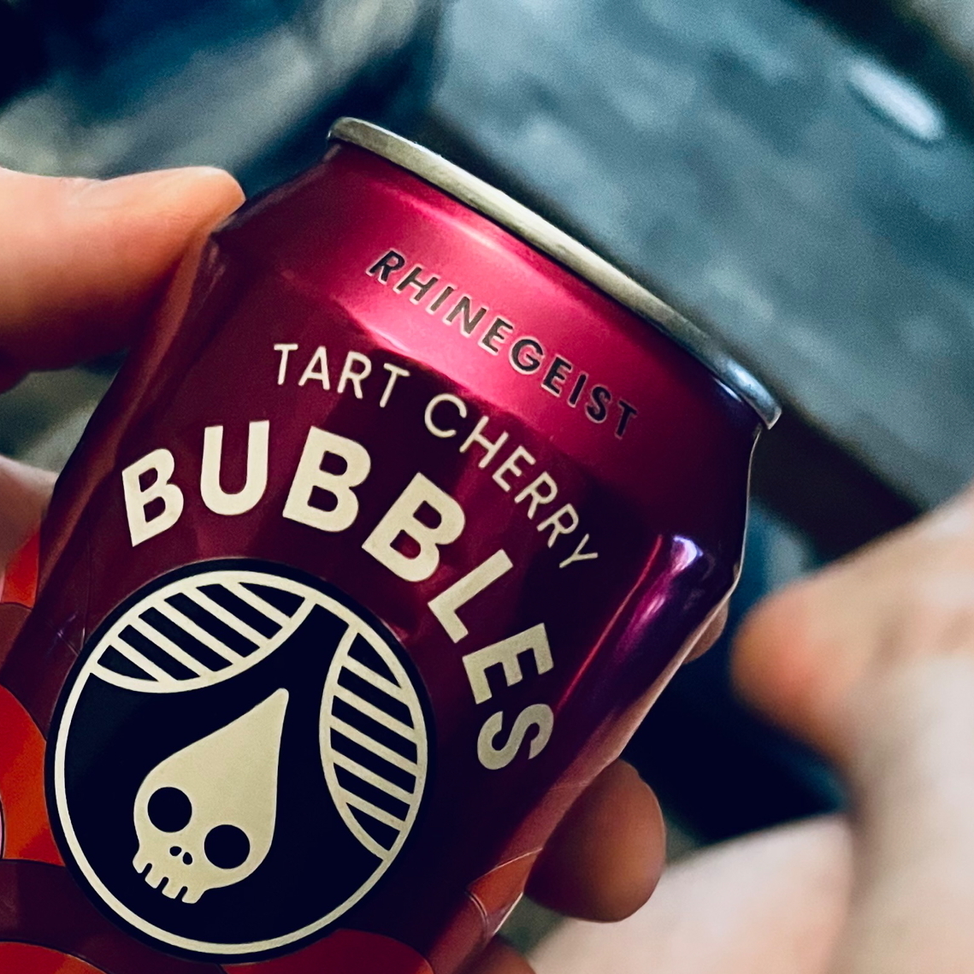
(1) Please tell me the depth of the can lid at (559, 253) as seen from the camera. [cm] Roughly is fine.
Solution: 22 centimeters
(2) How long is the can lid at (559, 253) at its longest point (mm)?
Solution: 52 millimeters
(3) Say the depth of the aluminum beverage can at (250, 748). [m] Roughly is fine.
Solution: 0.21 meters
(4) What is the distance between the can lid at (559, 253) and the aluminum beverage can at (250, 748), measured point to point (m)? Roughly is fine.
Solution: 0.06 meters
